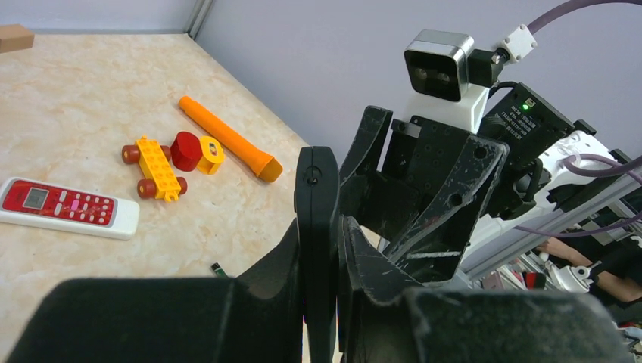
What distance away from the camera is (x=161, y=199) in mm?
472

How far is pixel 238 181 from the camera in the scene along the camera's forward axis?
0.595m

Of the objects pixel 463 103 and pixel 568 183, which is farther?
pixel 568 183

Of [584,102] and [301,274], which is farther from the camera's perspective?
[584,102]

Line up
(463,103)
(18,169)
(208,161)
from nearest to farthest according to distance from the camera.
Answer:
(463,103), (18,169), (208,161)

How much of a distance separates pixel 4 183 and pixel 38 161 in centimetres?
6.0

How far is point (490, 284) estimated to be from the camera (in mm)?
916

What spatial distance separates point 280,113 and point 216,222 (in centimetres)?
47.0

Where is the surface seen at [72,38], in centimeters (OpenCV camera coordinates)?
(-45.0, -25.4, 57.2)

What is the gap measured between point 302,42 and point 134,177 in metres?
0.527

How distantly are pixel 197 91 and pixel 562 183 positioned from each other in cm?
67.6

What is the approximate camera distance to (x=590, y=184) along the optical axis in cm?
46.1

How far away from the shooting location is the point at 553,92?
685 mm

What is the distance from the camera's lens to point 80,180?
415 mm

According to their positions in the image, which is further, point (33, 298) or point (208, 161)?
point (208, 161)

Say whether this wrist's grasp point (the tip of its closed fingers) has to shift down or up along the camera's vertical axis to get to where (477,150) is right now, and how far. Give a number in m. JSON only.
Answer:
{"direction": "up", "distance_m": 0.039}

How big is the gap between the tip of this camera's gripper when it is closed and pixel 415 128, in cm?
13.8

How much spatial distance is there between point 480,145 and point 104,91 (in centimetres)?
58.8

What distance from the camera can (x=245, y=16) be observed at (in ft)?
2.719

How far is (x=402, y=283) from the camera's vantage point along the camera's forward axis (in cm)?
8.4

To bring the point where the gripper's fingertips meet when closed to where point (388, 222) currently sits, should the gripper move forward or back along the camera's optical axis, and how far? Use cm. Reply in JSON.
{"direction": "forward", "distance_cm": 11.5}

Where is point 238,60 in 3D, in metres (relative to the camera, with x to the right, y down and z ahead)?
(-0.236, -0.326, 0.880)

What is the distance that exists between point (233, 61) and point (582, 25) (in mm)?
793

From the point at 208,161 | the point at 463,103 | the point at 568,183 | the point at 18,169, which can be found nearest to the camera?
the point at 463,103

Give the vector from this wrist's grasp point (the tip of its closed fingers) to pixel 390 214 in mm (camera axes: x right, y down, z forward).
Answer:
(51, 7, 113)

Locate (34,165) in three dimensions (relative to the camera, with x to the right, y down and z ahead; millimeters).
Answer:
(-354, -19, 391)

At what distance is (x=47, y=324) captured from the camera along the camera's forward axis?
0.031m
